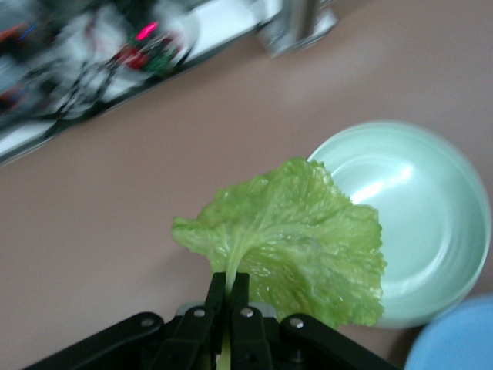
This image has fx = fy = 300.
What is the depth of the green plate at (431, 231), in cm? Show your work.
Actual size ≈ 19.4 cm
Edge pixels: (376, 122), (449, 305)
Apparent size = √((449 - 376)² + (305 - 122)²) = 197 px
Distance from the camera = focal length · actual size / apparent size = 300 · 19.4 / 197 = 29.5 cm
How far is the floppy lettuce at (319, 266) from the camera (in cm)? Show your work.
Actual size ≈ 12.0 cm
Edge pixels: (228, 187), (378, 318)
Apparent size = √((378 - 228)² + (318 - 187)²) = 199 px
Distance from the camera = focal length · actual size / apparent size = 300 · 12.0 / 199 = 18.1 cm
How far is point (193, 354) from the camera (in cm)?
9.0
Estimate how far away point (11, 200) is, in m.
0.346
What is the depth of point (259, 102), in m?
0.354
